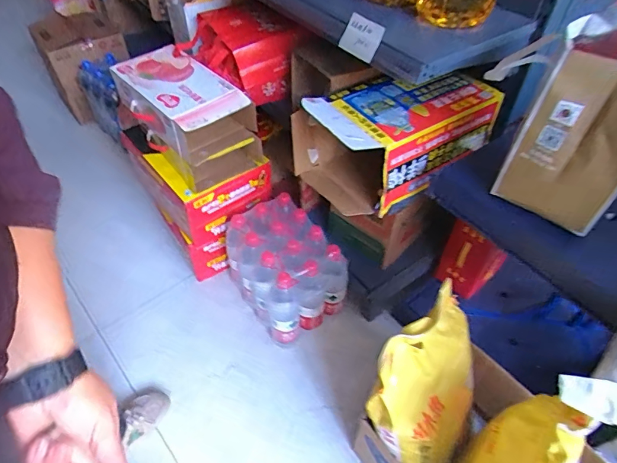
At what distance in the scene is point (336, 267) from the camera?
1222 mm

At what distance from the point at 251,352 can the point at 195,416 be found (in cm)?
23.2

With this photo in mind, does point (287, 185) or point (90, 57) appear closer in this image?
point (287, 185)

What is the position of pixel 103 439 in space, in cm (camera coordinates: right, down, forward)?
(-16.8, 17.0, 34.8)

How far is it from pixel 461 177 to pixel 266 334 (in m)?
0.76

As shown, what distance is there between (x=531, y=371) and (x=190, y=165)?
1.21 metres

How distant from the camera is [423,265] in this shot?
133.8 centimetres

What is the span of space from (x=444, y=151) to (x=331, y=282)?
1.568 ft

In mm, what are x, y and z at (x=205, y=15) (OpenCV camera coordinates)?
(-310, -652, 1279)

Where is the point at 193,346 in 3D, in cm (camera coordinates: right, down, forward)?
(-36.0, 36.0, 133.1)

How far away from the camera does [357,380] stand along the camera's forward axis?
1340 millimetres

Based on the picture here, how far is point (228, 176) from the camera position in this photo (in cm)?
123.7

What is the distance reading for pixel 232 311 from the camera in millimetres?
1408

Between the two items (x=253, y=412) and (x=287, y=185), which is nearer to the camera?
(x=253, y=412)

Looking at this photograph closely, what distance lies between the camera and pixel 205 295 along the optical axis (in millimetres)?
1463

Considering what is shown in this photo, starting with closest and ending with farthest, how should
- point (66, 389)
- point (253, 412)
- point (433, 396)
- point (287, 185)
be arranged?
point (66, 389)
point (433, 396)
point (253, 412)
point (287, 185)

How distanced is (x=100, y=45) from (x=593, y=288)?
7.143ft

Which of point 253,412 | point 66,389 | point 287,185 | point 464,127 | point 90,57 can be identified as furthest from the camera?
point 90,57

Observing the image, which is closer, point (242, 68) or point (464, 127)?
point (464, 127)

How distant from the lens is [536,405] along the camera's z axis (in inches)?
30.71

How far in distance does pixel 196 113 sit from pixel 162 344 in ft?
2.38

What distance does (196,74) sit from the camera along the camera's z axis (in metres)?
1.21

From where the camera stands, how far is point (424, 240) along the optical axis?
4.243 feet
